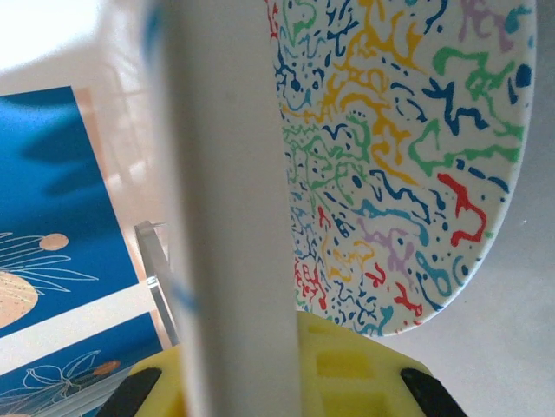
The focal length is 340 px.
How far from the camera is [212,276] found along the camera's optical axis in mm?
53

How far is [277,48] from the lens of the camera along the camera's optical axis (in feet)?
0.544

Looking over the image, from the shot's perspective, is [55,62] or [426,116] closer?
[426,116]

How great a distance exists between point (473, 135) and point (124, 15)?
0.356 meters

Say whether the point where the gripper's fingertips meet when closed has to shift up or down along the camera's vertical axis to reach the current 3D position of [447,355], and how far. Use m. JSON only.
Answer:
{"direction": "down", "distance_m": 0.044}

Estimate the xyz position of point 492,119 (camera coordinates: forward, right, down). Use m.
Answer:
(0.083, 0.054, -0.022)

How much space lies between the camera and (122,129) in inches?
16.36

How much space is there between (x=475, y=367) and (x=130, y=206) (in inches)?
18.70

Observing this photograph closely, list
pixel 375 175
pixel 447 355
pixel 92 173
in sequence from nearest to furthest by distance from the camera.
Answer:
pixel 375 175 → pixel 447 355 → pixel 92 173

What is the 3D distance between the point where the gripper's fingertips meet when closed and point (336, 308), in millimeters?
102

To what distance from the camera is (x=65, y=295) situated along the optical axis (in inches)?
22.62

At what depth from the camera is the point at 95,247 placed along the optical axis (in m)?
0.532

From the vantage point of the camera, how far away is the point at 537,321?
131 mm

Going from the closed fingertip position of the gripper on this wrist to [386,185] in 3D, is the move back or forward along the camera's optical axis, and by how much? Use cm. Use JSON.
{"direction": "forward", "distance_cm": 3.6}

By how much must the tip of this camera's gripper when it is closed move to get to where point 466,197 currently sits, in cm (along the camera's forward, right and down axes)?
(0.3, 5.3, -3.7)

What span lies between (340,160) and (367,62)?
0.144ft

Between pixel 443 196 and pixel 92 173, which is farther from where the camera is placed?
pixel 92 173

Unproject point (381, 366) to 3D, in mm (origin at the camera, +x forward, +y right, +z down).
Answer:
(64, 20, 30)

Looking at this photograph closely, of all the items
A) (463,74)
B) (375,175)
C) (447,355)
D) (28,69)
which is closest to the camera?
(463,74)

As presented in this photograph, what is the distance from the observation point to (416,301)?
0.127m

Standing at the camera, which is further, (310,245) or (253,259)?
(310,245)

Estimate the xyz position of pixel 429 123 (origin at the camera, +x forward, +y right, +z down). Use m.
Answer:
(0.102, 0.046, -0.025)

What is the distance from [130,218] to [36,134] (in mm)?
190

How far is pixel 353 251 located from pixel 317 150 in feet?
0.168

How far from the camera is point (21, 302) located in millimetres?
533

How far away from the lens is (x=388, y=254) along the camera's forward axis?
0.140 meters

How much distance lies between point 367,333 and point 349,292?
0.93 inches
